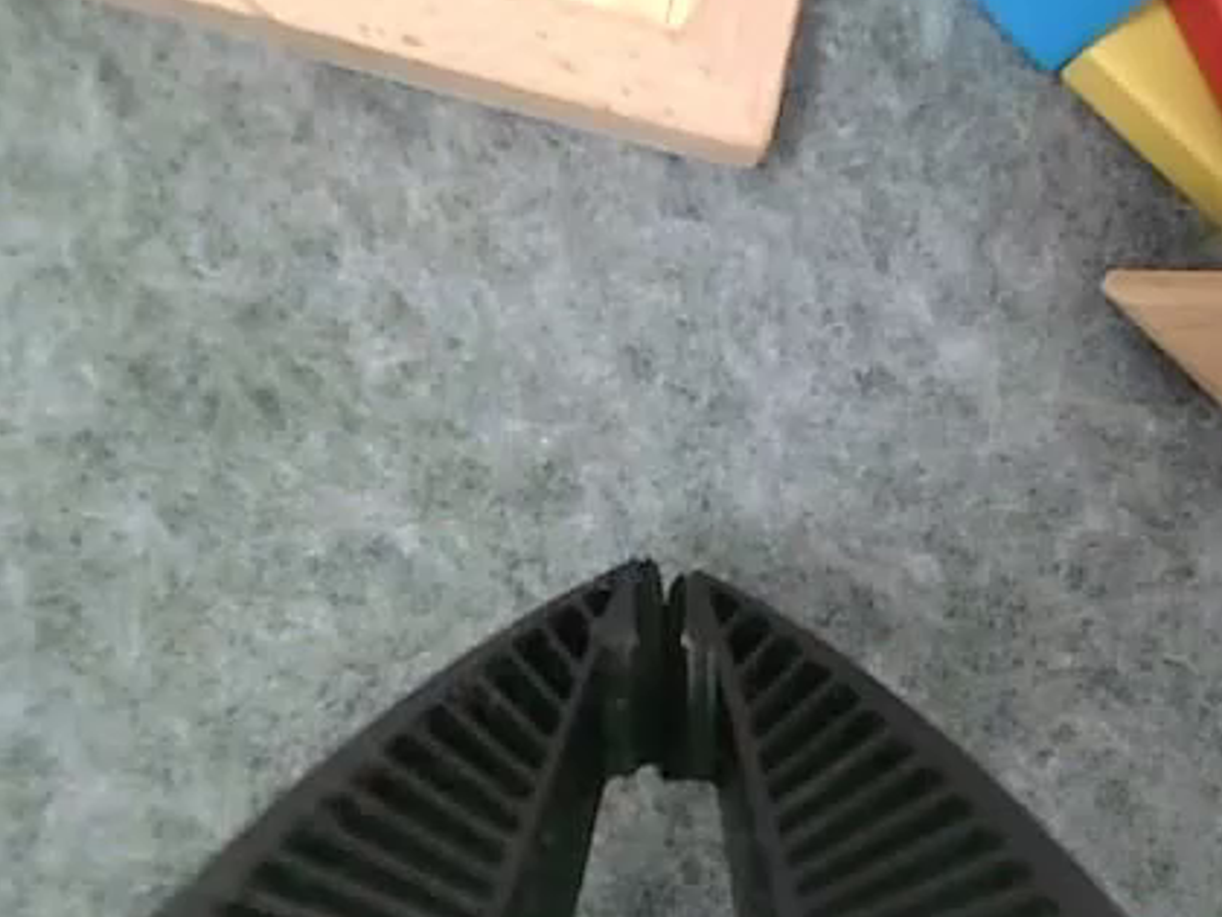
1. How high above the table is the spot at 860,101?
~0.0 cm.
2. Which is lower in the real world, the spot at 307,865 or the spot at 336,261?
The spot at 336,261.
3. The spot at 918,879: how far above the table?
~4.7 cm.
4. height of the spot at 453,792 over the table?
~3.5 cm.
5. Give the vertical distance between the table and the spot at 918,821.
~4.3 cm.
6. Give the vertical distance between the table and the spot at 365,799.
~4.0 cm.
